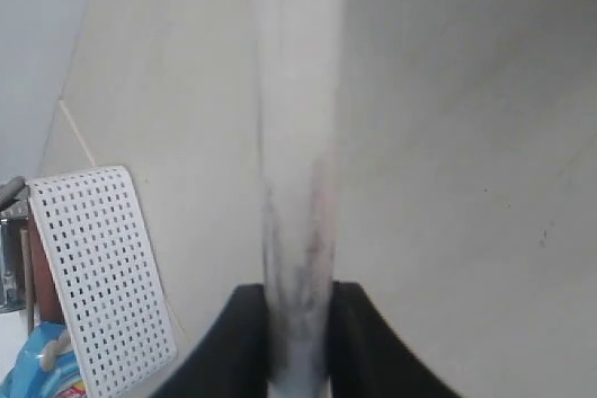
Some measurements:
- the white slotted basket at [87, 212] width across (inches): 3.5
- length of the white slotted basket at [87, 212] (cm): 19.2
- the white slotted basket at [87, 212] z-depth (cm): 47.7
